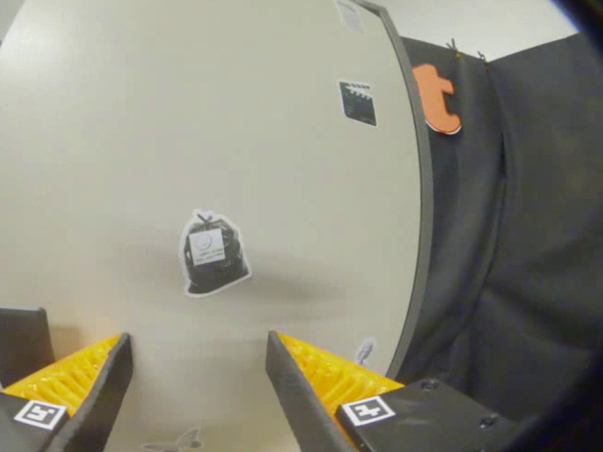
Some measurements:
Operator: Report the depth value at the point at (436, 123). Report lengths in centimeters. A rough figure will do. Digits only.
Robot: 75
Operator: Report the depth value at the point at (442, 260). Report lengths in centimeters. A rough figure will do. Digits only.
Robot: 79
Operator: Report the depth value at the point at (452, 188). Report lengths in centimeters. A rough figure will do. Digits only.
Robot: 77
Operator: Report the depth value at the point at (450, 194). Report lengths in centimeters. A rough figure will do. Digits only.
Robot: 78
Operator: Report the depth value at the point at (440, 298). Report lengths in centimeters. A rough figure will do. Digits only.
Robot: 81
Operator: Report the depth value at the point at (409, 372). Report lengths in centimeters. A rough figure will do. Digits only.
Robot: 86
